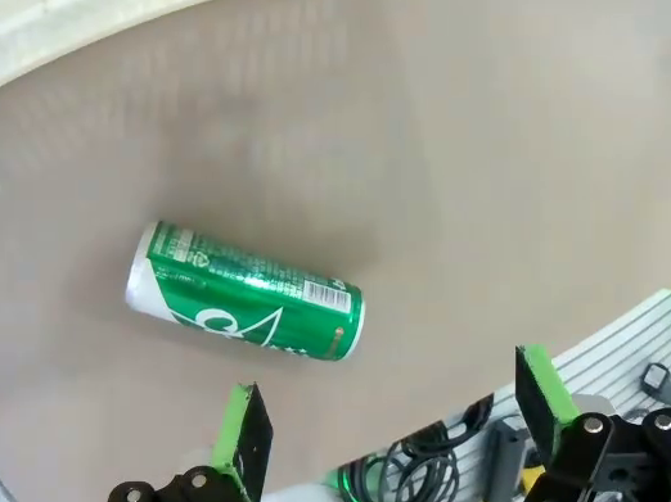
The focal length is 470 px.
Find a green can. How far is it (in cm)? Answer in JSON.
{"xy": [193, 281], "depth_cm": 23.4}
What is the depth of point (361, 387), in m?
0.34
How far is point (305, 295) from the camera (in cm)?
26.2
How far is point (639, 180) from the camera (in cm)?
39.1
